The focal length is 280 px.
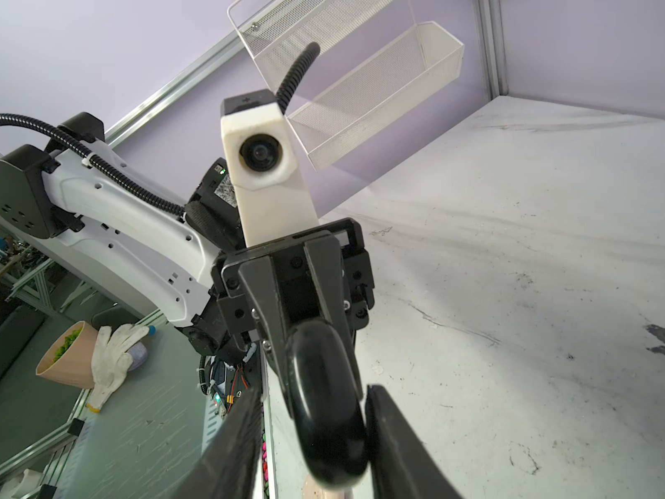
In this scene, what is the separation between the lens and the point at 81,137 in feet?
0.920

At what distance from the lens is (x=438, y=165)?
2.066ft

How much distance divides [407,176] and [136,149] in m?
0.599

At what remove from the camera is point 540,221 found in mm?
429

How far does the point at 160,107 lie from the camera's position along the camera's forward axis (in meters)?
0.527

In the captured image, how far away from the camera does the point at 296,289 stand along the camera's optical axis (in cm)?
17.5

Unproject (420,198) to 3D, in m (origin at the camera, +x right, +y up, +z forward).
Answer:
(0.176, 0.098, 0.586)

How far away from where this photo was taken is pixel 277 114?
0.419 feet

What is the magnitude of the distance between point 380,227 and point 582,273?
30.9 cm

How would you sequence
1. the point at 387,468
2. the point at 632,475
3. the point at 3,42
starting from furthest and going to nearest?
the point at 3,42 → the point at 632,475 → the point at 387,468

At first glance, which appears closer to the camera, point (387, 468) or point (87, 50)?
point (387, 468)

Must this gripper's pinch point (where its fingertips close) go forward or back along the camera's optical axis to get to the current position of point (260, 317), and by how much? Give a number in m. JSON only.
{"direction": "forward", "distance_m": 0.039}

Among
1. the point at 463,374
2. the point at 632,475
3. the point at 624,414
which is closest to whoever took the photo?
the point at 632,475

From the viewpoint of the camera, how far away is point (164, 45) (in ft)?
1.617

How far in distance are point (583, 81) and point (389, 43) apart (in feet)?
1.193

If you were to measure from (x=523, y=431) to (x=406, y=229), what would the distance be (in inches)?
12.93

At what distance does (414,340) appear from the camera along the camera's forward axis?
39.8 centimetres

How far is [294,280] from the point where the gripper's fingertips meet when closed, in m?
0.084

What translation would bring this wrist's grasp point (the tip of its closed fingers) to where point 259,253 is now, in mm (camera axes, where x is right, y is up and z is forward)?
(-35, 46, 70)

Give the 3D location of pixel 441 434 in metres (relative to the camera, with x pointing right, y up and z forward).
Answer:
(0.115, -0.186, 0.317)

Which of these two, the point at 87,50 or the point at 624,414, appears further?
the point at 87,50

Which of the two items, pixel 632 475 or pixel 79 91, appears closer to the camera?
pixel 632 475

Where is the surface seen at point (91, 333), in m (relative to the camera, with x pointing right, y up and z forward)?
(-0.628, -0.204, 0.682)

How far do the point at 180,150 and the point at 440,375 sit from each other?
24.58 inches

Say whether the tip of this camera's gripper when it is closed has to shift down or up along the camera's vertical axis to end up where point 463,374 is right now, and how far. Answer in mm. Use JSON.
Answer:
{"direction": "down", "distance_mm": 88}

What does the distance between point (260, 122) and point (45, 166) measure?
27.1cm

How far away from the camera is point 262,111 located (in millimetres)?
132
